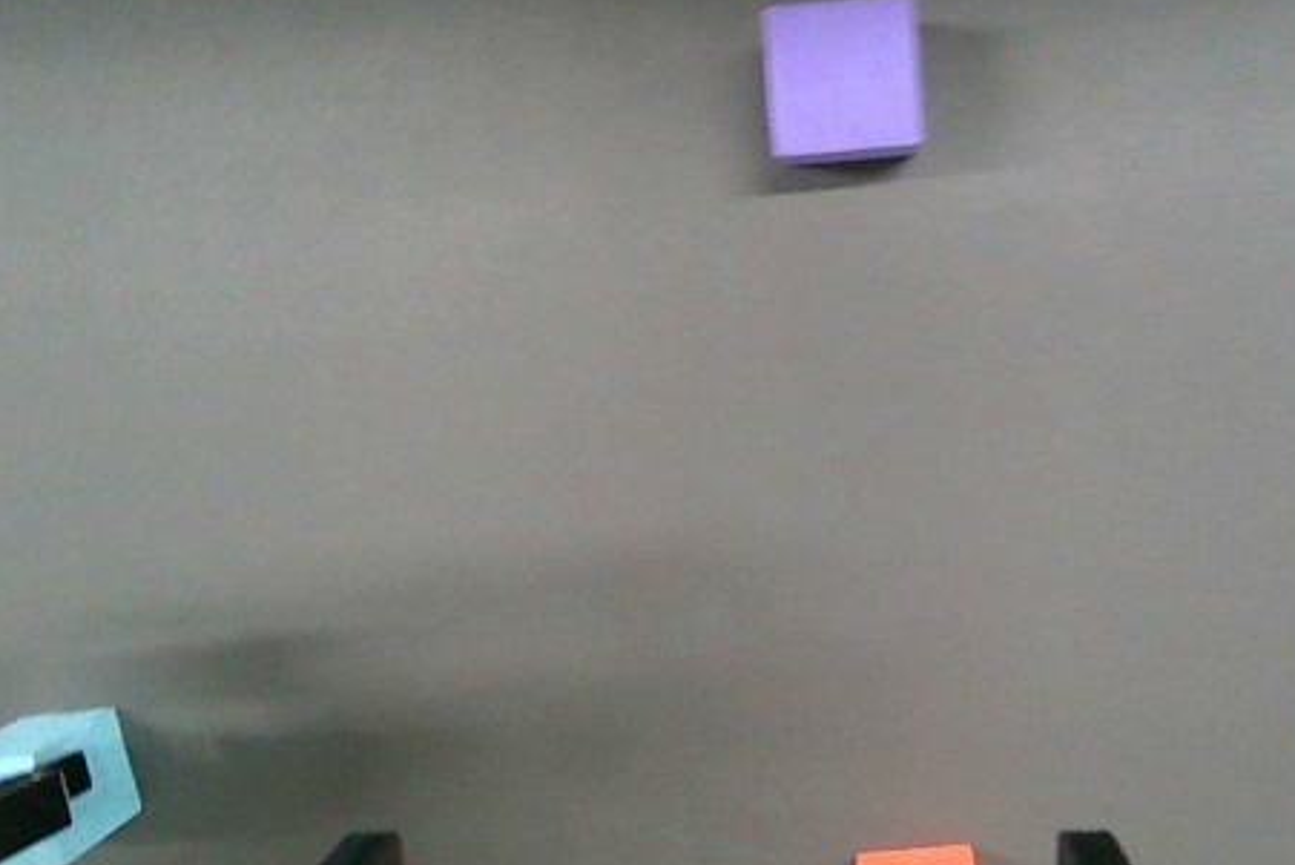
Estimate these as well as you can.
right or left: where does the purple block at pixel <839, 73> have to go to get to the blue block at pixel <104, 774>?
Left
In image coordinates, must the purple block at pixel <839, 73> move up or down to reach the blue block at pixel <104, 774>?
Down
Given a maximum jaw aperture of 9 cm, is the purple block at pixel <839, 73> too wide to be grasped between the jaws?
No
